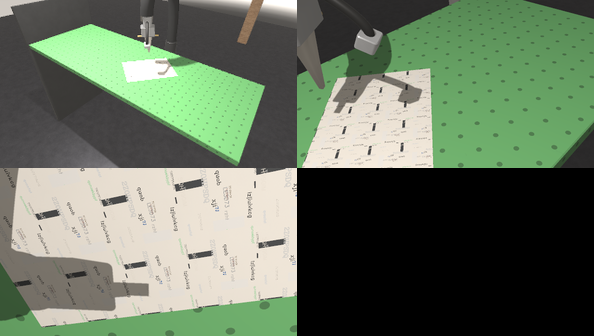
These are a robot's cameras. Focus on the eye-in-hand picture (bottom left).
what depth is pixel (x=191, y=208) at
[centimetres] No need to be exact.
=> 16 cm
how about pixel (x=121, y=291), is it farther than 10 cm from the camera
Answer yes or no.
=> Yes
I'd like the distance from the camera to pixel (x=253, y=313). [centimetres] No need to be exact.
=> 19 cm
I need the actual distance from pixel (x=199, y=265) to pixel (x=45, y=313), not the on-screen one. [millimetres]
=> 154 mm
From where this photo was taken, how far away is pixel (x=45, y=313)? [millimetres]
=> 229 mm
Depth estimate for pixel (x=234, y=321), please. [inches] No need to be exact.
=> 8 in
